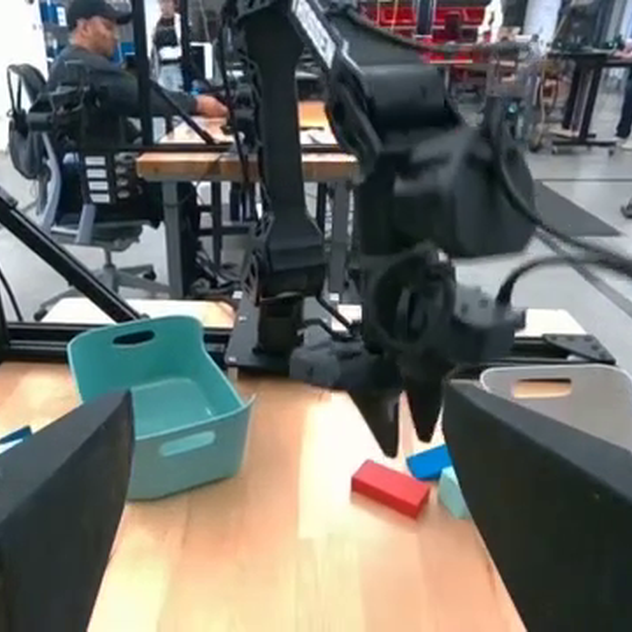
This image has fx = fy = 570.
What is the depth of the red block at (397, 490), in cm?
45.8
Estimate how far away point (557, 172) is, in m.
4.66
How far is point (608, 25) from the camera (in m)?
4.76
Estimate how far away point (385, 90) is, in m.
0.37
